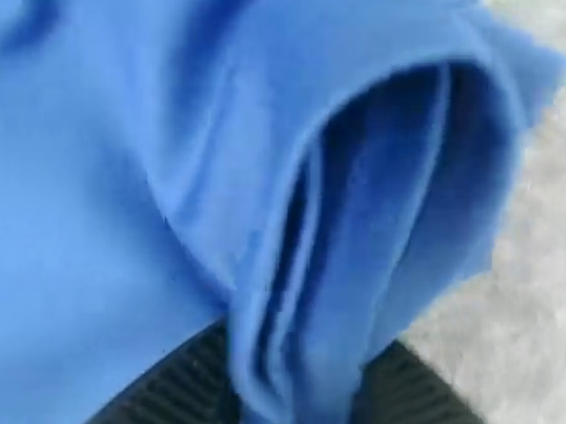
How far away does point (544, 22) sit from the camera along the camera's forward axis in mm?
149

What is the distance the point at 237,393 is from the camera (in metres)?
0.115

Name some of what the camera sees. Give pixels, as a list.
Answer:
- blue shirt (65, 152)

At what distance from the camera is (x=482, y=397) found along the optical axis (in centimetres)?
19.3

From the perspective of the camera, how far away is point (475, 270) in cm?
17.4

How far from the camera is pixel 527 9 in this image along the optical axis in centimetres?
14.6

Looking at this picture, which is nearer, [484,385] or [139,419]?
[139,419]

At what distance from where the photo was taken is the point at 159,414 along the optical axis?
0.317ft

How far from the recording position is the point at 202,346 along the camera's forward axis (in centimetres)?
11.6

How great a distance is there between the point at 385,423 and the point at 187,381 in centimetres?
3.7

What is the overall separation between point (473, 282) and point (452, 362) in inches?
1.14

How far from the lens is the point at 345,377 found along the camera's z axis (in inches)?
4.43

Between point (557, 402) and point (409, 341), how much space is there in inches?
2.84

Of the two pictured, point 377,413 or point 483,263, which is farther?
point 483,263

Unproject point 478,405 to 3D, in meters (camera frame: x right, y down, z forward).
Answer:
(0.068, 0.067, 0.194)

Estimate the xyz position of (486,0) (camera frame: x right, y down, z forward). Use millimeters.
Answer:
(51, -53, 144)

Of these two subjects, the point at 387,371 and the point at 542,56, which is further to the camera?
the point at 542,56
